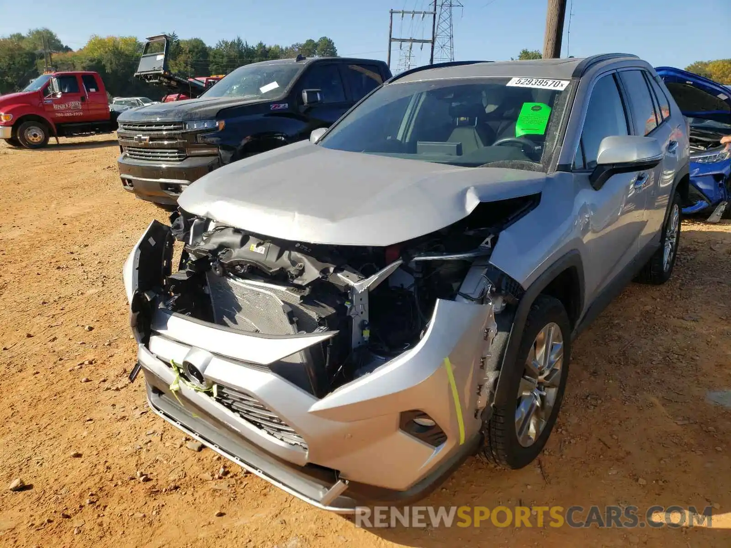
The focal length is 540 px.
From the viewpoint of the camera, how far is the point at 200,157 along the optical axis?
6.36 meters

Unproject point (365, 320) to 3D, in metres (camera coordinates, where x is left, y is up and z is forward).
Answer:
(0.00, -0.19, 2.20)

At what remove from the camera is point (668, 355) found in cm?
379

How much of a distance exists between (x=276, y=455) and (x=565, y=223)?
1.70 m

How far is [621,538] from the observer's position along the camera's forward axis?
2338mm

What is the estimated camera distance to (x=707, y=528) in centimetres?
237

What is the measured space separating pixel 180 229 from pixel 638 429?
9.02 ft

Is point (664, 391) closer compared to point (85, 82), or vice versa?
point (664, 391)

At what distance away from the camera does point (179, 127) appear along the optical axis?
252 inches

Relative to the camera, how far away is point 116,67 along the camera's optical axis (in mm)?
59062

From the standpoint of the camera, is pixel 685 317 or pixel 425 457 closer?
pixel 425 457

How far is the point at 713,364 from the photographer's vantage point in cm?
367

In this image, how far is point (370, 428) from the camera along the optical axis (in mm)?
1925

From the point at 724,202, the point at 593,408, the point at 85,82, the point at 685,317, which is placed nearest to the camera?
the point at 593,408

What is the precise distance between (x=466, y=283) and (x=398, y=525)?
116 cm

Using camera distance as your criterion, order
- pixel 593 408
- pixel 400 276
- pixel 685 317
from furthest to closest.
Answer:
pixel 685 317 > pixel 593 408 > pixel 400 276

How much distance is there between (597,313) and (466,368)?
5.72ft

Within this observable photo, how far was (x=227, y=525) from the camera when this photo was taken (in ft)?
8.02

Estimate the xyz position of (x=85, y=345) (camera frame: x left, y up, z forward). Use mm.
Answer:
(2080, -534, 4023)

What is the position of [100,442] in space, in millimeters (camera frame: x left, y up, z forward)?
(1472, -934, 3010)

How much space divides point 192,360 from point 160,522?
2.82ft

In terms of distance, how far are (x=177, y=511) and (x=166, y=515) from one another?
0.16 feet
